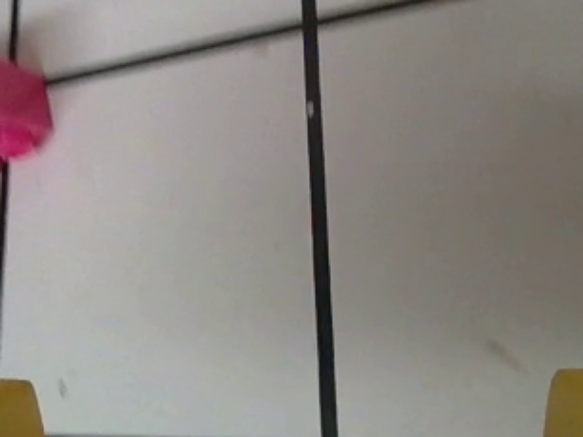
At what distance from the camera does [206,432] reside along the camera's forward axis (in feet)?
0.59

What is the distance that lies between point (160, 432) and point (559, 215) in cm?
10.6

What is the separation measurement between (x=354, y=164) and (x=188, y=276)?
5.0 cm

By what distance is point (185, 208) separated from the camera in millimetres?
192

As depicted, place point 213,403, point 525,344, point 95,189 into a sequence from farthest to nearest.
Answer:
point 95,189, point 213,403, point 525,344

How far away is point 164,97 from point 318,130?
0.153 ft

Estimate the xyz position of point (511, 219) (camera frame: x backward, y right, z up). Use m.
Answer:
(-0.158, 0.046, 0.000)

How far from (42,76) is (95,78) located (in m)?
0.02

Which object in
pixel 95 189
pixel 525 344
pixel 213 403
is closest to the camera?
pixel 525 344

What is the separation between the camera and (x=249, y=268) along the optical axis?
18.2 cm

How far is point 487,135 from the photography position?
6.38 inches

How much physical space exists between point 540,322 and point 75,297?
0.388ft

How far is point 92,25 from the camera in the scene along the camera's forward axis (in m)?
0.21

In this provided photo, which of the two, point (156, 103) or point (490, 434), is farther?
point (156, 103)

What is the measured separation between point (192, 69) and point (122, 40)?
1.05 inches

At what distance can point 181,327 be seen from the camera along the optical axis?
188 millimetres

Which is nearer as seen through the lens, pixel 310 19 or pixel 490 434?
pixel 490 434

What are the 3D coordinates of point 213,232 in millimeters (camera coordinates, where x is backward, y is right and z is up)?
(-187, -19, -3)

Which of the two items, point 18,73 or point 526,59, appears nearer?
point 526,59

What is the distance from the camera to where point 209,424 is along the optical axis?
0.594 ft

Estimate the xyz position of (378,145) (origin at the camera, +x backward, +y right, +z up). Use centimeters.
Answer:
(-17.2, 2.0, 1.7)

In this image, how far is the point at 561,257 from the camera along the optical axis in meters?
0.15

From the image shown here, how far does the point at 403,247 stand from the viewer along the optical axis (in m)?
0.17
